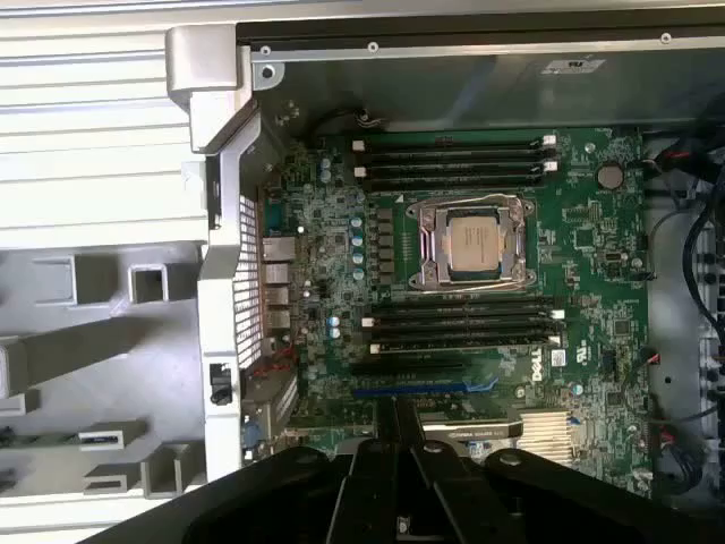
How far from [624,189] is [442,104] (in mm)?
171

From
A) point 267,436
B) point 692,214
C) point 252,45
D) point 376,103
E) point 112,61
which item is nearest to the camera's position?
point 252,45

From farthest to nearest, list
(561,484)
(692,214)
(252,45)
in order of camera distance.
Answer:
(692,214), (252,45), (561,484)

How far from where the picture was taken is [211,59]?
207 mm

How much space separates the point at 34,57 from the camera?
37.8 cm

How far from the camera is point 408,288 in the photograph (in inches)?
14.07

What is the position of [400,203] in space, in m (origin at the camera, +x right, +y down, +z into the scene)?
(0.031, -0.059, 0.357)

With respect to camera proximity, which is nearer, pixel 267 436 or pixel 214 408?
pixel 214 408

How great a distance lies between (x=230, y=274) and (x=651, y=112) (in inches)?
12.86

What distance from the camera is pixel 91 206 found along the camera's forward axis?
0.379 meters

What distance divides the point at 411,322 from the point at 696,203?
9.62 inches

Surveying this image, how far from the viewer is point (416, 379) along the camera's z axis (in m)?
0.359

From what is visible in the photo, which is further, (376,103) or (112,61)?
(112,61)

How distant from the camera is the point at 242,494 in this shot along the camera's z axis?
8.5cm

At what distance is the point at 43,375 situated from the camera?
26.4 cm

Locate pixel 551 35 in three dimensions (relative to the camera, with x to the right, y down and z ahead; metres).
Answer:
(0.094, -0.120, 0.220)

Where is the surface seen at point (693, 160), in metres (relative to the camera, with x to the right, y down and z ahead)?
(0.259, -0.091, 0.344)

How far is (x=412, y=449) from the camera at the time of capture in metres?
0.109

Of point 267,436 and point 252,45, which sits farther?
point 267,436

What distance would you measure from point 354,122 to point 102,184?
0.224 metres

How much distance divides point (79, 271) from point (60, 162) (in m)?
0.111

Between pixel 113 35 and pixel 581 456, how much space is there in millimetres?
525

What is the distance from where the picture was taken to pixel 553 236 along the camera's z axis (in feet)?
1.168
